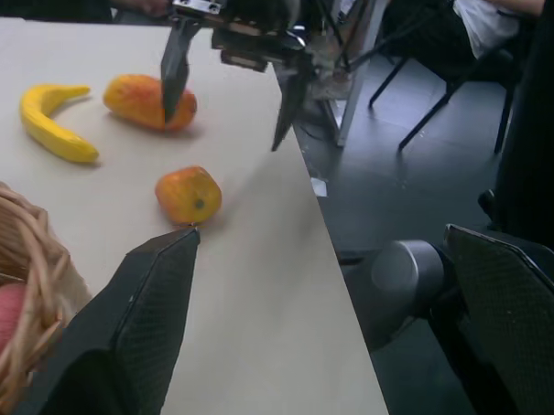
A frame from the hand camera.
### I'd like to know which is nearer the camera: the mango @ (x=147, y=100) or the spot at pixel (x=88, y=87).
mango @ (x=147, y=100)

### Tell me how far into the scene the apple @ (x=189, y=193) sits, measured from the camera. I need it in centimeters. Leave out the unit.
29.7

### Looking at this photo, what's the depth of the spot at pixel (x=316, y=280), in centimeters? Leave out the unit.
29.8

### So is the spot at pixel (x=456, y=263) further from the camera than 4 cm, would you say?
yes

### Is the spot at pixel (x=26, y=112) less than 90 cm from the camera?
yes

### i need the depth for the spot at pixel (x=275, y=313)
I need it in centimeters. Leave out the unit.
27.2

